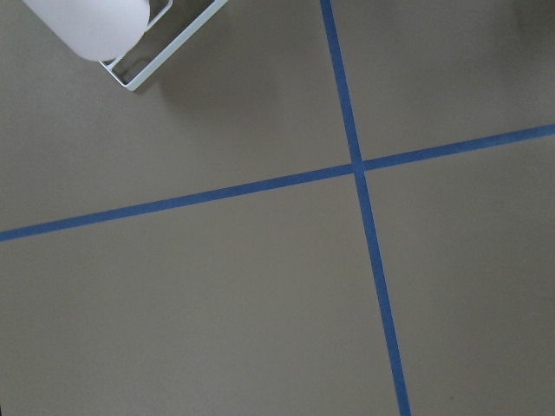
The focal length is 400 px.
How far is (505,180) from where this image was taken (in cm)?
37.0

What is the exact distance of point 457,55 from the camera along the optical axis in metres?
0.376

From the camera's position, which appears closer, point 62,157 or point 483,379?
point 483,379

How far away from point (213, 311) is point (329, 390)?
13.3 centimetres

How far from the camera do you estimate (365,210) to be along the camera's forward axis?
0.380m

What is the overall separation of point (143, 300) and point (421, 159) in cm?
30.0

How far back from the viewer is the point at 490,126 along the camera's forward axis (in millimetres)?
372

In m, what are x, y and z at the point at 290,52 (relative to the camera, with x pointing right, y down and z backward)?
(0.012, -0.153, -0.390)

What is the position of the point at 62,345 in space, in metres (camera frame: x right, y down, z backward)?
(-0.217, 0.136, -0.404)

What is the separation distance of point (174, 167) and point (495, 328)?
33.8cm

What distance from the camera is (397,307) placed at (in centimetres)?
37.6

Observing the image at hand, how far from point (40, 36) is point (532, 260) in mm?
529

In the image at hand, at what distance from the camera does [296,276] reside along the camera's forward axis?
1.263 ft

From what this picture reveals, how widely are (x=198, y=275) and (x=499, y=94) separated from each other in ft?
1.083

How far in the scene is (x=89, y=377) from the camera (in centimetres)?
40.1

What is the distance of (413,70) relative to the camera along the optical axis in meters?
0.379

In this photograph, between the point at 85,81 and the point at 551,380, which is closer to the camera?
the point at 551,380

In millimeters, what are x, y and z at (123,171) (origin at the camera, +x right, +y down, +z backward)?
(-154, -39, -402)

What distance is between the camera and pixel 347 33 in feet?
1.264

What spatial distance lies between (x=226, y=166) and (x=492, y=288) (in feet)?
0.893
